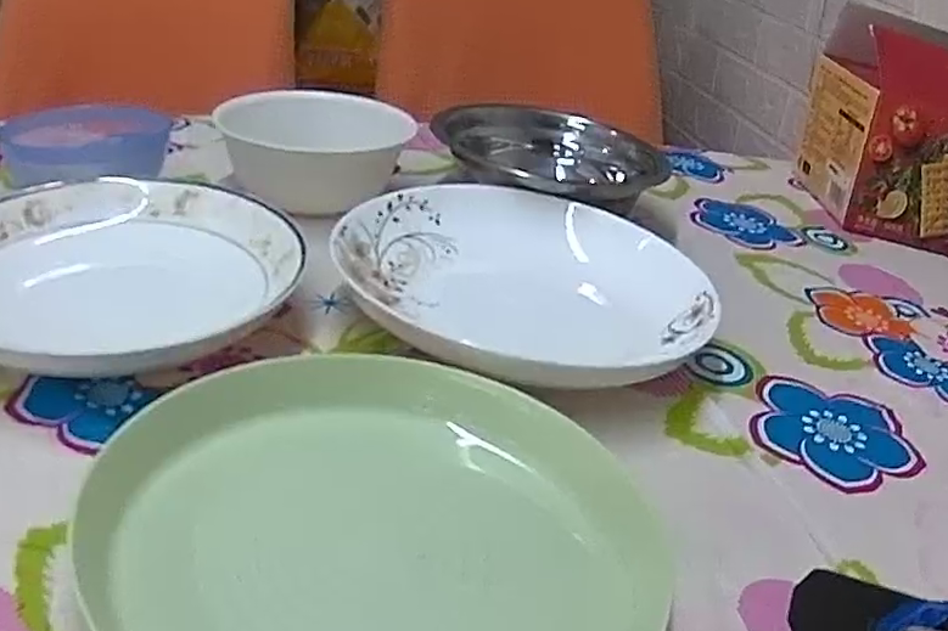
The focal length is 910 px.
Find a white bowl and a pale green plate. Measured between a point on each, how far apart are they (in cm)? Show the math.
White bowl: pixel (529, 288), depth ~ 44.8 cm
Pale green plate: pixel (360, 568), depth ~ 28.3 cm
Gap across the image ~ 14.5 cm
Depth gap = 44.8 - 28.3 = 16.5 cm
Total distance = sqrt(gap across the image**2 + depth gap**2) = sqrt(14.5**2 + 16.5**2) = 22.0 cm
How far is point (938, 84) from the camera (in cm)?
52.2
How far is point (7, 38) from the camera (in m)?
0.940
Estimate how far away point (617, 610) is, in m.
0.275
